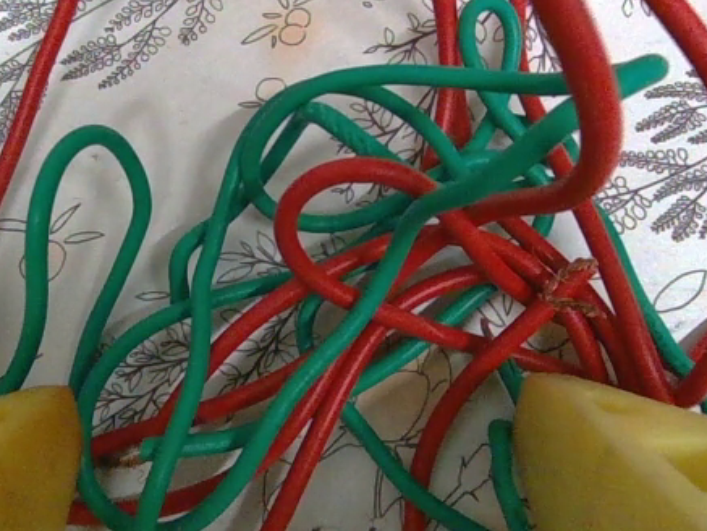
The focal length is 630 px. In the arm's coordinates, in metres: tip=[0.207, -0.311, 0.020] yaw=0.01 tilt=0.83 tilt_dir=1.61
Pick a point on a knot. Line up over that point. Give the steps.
Knot: pixel (290, 481)
Spot straight below the gripper: (299, 413)
Offset right in the image: about -0.001 m
Offset up in the image: about -0.010 m
Image right, in the arm's axes = (cos(yaw), sin(yaw)) = (cos(0.01), sin(0.01)) = (1.000, 0.010)
Image up, in the arm's axes = (-sin(yaw), cos(yaw)) = (-0.010, 1.000)
Move = offset right * image right + offset up * image up = -0.001 * (1.000, 0.010) + (-0.010) * (-0.010, 1.000) = (-0.001, -0.010) m
Target = tip + move = (0.207, -0.311) + (-0.001, -0.010) = (0.206, -0.321) m
Distance to move = sqrt((-0.001)^2 + (-0.010)^2) = 0.010 m
Lined up already (within 0.02 m)? 0.010 < 0.02, so yes
